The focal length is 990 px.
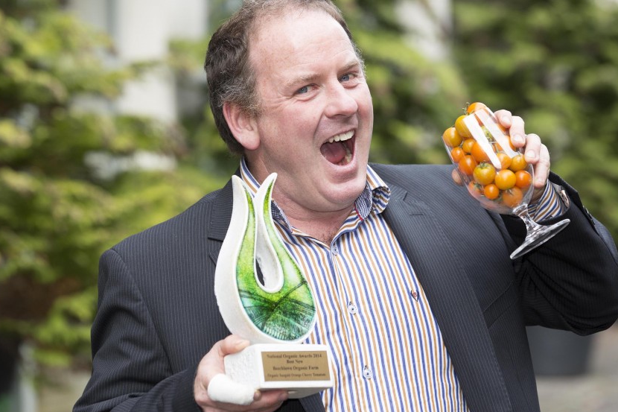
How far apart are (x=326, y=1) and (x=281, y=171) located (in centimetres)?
48

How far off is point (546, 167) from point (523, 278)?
532 millimetres

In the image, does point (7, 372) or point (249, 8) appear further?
point (7, 372)

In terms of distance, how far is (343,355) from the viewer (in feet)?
7.83

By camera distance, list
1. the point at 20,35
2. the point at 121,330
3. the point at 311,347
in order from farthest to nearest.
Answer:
the point at 20,35, the point at 121,330, the point at 311,347

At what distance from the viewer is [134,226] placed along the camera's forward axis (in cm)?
562

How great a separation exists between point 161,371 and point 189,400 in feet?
0.95

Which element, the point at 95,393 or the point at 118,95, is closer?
the point at 95,393

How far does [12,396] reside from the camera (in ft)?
19.8

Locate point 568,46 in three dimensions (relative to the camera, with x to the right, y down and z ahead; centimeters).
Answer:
(272, -167, 1027)

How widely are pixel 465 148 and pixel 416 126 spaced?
6078mm

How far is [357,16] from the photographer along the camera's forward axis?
7.90 meters

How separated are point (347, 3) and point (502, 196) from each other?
212 inches

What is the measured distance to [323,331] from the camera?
2.39 metres

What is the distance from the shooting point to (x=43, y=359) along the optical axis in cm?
523

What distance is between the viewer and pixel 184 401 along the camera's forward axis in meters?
2.09

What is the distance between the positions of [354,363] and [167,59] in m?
3.85

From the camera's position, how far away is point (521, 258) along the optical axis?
8.97 ft

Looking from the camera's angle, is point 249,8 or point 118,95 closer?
point 249,8

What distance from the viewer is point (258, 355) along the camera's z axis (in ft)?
6.34

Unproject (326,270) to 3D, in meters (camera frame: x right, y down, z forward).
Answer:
(0.04, 0.16, 2.50)

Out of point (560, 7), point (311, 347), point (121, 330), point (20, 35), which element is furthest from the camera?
point (560, 7)

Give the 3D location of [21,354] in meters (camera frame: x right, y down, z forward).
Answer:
(-1.64, 0.85, 5.71)
